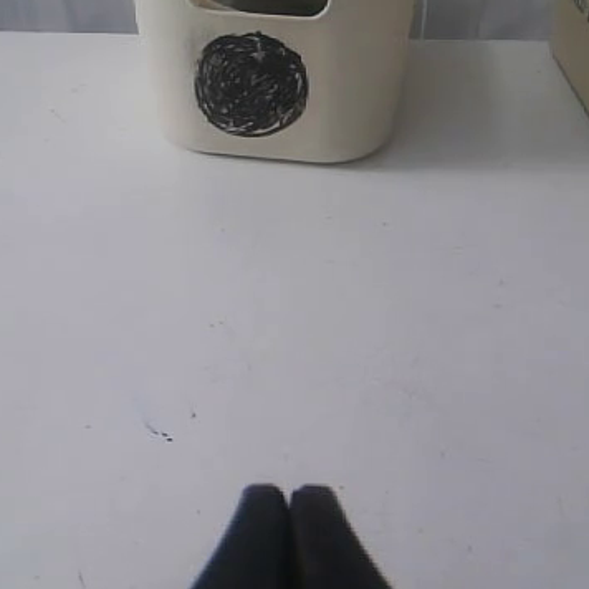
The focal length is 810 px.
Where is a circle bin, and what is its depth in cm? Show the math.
Location: (277, 62)
Edge pixels: (151, 64), (404, 64)
Apparent span = 404 - 151 = 253 px
Real span: about 14.9 cm
Depth = focal length * real span / apparent span = 810 * 14.9 / 253 = 47.7 cm
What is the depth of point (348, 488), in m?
0.307
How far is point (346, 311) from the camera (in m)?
0.394
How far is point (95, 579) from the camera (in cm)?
27.4
